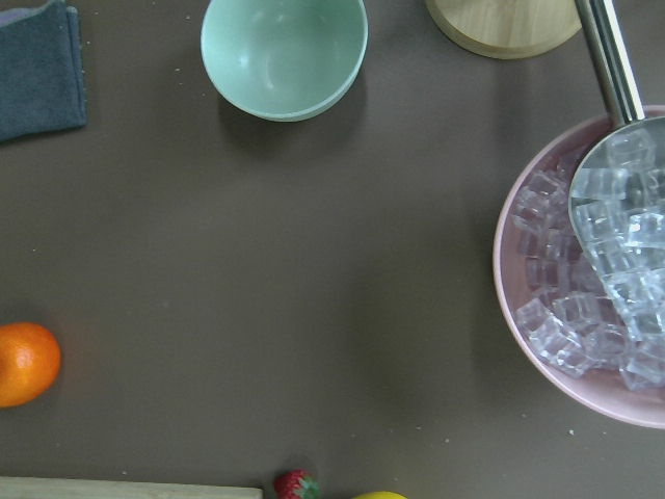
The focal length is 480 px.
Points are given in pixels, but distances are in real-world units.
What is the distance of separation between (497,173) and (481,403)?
19.3cm

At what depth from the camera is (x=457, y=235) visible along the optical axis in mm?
406

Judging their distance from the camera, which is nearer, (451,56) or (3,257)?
(451,56)

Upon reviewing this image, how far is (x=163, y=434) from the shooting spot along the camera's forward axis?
0.43 metres

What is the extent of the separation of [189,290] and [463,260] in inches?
9.61

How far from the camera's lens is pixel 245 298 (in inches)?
16.88

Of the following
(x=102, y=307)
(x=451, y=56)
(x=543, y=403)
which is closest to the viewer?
(x=543, y=403)

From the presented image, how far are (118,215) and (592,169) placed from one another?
0.39 meters

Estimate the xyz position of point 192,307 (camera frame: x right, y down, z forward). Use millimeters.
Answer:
(-128, 54, 435)

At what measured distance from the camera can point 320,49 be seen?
1.389ft

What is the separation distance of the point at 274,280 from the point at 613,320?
26.3 cm

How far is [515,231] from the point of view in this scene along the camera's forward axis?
363mm

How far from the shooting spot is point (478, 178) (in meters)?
0.41

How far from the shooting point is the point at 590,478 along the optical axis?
38.1 centimetres

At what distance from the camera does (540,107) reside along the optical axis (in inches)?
15.92

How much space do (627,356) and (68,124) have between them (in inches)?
19.80

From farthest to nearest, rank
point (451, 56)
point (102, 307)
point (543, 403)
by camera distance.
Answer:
point (102, 307) → point (451, 56) → point (543, 403)

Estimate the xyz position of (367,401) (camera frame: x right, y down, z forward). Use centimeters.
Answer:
(2.8, 13.1, 40.9)

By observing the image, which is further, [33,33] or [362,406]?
[33,33]

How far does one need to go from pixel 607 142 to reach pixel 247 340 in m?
0.32

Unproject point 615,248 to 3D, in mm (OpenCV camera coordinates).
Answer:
(181, 1, 307)

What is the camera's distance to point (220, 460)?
0.42m

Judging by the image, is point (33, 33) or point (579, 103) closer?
point (579, 103)
